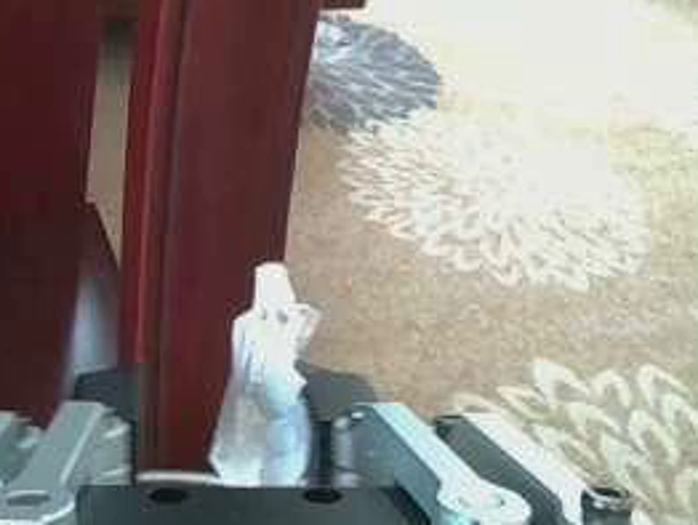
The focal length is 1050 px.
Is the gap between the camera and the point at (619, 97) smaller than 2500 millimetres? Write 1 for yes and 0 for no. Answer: 1
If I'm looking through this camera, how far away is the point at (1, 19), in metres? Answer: 0.711 metres.
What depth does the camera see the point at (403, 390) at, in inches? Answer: 33.8 inches.
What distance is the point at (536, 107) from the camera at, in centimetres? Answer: 133.7 centimetres.
